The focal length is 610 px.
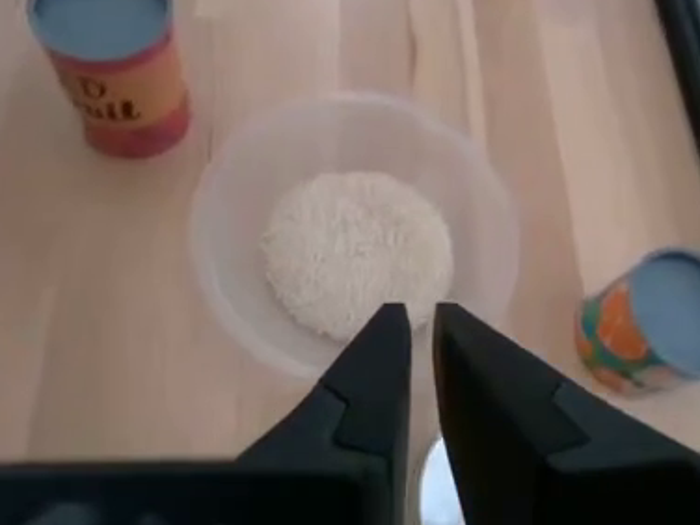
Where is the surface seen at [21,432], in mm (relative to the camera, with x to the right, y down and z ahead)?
(-149, 77, 282)

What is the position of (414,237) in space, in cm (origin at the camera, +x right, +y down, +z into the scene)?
(3.5, -1.4, 33.3)

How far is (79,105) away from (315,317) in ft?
0.524

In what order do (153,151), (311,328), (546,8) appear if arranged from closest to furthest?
1. (311,328)
2. (153,151)
3. (546,8)

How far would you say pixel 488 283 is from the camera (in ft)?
1.058

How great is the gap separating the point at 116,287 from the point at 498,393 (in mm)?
277

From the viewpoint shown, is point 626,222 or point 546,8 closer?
point 626,222

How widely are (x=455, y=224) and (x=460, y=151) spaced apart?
0.040m

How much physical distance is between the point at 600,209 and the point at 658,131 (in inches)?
3.19

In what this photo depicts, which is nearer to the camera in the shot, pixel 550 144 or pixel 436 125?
pixel 436 125

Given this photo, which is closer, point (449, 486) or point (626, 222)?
point (449, 486)

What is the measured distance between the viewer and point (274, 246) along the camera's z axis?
32.5 centimetres

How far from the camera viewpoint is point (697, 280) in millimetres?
298

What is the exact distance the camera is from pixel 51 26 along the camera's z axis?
273 mm

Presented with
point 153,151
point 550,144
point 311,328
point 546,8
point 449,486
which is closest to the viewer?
point 449,486

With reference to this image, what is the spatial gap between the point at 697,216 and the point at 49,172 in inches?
15.20

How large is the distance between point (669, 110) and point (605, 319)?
0.188 m

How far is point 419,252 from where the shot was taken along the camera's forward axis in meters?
0.329

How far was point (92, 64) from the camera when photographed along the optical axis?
272mm

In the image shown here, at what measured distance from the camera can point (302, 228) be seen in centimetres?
32.9

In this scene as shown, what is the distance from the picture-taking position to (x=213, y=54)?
1.236 ft

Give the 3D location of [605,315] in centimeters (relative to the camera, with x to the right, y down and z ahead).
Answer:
(12.9, 2.7, 30.4)

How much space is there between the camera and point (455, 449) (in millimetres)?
94
